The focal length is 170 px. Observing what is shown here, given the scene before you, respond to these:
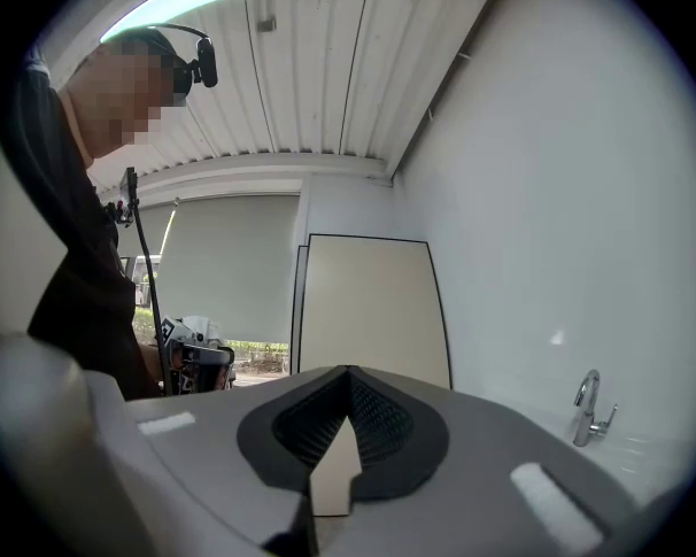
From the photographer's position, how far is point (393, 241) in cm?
127.4

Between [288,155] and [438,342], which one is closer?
[438,342]

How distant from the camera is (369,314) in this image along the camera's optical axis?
103.0 cm

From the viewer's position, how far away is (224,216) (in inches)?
70.15

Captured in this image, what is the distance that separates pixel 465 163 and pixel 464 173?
69 mm

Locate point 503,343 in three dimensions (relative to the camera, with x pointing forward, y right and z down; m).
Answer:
(0.605, 0.716, 0.299)

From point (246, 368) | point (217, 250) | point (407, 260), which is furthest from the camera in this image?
point (217, 250)

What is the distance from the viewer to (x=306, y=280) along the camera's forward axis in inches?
42.21

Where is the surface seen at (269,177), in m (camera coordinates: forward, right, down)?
(1.704, -0.882, -1.135)

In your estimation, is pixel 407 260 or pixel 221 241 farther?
pixel 221 241

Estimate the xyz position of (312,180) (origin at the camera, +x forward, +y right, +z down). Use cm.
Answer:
(176.5, -38.9, -108.1)

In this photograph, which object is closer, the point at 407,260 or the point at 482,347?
the point at 482,347

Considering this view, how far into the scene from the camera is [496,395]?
22.57 inches

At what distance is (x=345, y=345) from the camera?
3.090 feet

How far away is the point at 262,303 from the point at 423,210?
1780mm

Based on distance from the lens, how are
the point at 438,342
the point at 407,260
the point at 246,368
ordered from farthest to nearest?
the point at 246,368
the point at 407,260
the point at 438,342

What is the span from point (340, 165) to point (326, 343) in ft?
5.924

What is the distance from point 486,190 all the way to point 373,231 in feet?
3.593

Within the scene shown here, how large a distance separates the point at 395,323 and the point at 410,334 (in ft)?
0.393

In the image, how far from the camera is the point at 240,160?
1.592m

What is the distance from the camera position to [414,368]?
3.022ft

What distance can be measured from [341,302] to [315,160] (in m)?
1.635

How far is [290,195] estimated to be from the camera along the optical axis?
6.300ft
